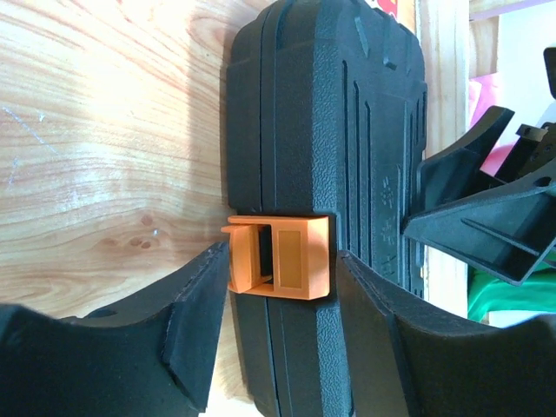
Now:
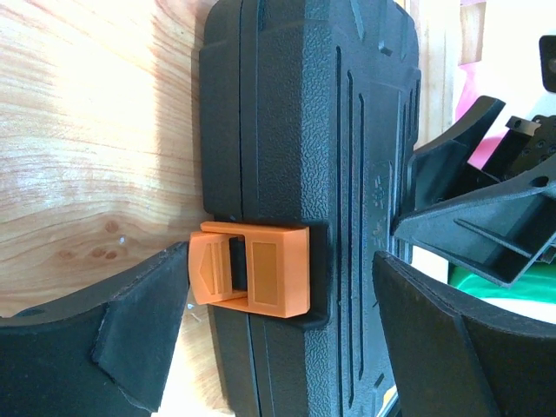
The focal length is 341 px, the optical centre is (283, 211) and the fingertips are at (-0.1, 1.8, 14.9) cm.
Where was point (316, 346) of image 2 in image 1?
[327, 325]
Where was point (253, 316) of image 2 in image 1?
[274, 301]
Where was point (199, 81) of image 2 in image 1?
[223, 95]
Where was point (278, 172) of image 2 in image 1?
[293, 168]
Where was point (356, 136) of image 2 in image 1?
[363, 138]
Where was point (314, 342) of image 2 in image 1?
[325, 322]
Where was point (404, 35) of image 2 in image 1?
[409, 51]
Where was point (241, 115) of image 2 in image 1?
[261, 121]
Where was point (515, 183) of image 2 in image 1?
[519, 184]
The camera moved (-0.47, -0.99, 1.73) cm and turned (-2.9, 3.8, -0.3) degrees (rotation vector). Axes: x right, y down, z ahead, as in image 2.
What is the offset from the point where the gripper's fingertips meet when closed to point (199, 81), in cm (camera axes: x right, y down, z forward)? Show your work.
Match in image 1: (223, 95)
Lens distortion: small
Corrected for the turn = (223, 95) rotated by (2.9, -3.8, 0.3) degrees = (199, 73)
Shift in y = 73 − 81 = -8 px, too small to triangulate
Depth ≈ 15.8 cm
Right of the camera = (x − centre x) × depth ÷ focal length = (199 − 283) × 15.8 ÷ 341 = -3.9 cm
Down from the camera = (y − centre y) × depth ÷ focal length = (81 − 211) × 15.8 ÷ 341 = -6.0 cm
Offset = (right, down, depth) − fingertips = (-3.9, -6.0, 15.8) − (-0.1, 1.8, 14.9) = (-3.8, -7.8, 0.9) cm
Would the fingertips close on that exact spot? no
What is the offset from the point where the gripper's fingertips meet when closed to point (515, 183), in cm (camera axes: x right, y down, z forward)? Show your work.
Match in image 1: (519, 184)
Lens distortion: small
Corrected for the turn = (519, 184) rotated by (2.9, -3.8, 0.3) degrees = (488, 169)
Shift in x = 488 − 515 = -27 px
Pixels from centre = 488 − 283 = 205 px
Depth = (focal length × move right − pixels from centre × move ahead) ÷ shift = (341 × (-0.47) − 205 × 1.73) ÷ (-27) = (-160.27 − 354.65) ÷ (-27) = -514.92 ÷ (-27) = 19.1 cm
Right of the camera ≈ 13.2 cm
Down from the camera ≈ -1.6 cm
Offset = (right, down, depth) − fingertips = (13.2, -1.6, 19.1) − (-0.1, 1.8, 14.9) = (13.3, -3.4, 4.2) cm
Would the fingertips close on that exact spot? no
